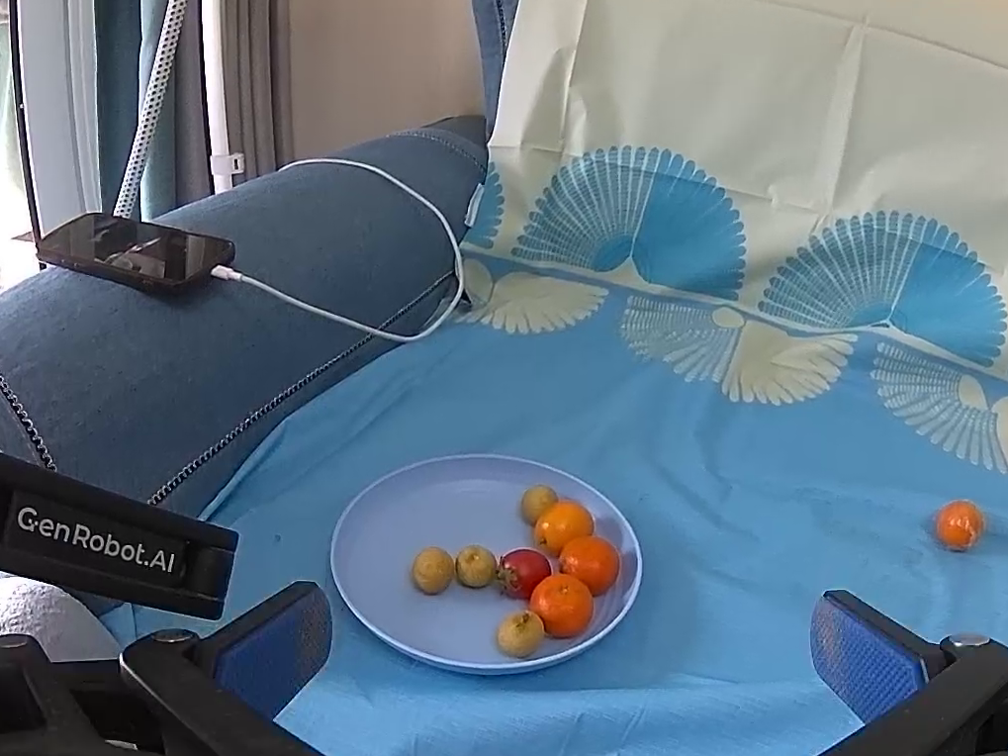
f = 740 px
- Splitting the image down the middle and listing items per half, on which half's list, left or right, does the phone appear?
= left
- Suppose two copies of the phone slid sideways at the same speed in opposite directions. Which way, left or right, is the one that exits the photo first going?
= left
